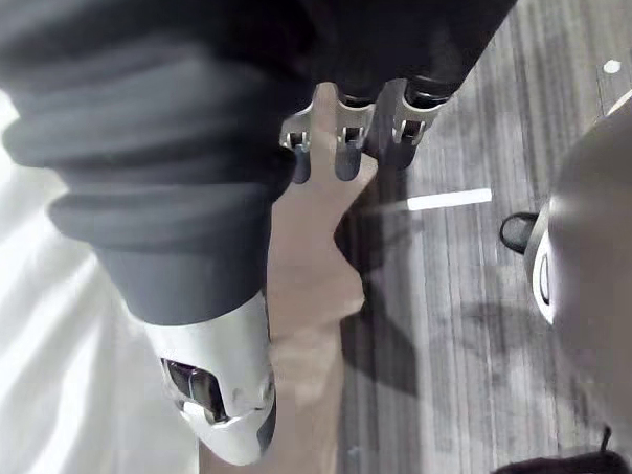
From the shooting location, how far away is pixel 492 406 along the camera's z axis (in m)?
0.598

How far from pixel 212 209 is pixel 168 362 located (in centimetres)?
4.0

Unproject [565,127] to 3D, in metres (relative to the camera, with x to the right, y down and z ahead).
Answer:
(0.445, -0.196, 0.586)

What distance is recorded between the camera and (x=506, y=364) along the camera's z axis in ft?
1.947

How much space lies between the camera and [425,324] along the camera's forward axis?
2.142 ft

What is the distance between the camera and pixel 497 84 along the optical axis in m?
0.630

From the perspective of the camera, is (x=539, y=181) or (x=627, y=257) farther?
(x=539, y=181)

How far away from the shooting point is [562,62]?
594 mm

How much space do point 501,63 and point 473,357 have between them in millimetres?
569

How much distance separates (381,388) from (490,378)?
0.688 feet

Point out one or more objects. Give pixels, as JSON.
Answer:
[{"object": "white cover", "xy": [41, 328]}]

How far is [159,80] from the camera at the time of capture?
44 mm

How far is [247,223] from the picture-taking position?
61mm

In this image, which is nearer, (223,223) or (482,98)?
(223,223)

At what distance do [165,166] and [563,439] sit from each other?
77.1 centimetres

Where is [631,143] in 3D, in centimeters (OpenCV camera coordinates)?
(14.7, -4.3, 15.2)

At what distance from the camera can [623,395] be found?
15.6 cm

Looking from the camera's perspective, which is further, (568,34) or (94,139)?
(568,34)
